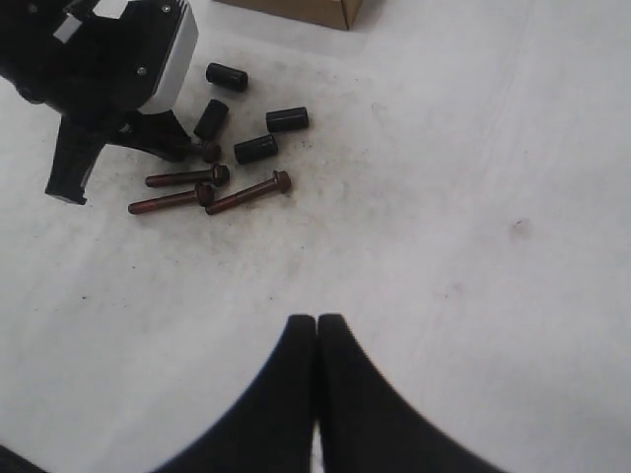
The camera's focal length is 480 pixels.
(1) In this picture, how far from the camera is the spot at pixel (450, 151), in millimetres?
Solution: 381 mm
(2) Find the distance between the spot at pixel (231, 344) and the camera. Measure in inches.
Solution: 14.4 in
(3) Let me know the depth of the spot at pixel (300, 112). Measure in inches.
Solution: 15.8 in
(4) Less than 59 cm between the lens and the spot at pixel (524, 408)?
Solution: Yes
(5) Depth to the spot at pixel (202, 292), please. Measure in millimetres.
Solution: 384 mm
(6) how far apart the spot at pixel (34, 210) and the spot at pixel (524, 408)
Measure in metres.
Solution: 0.429 m
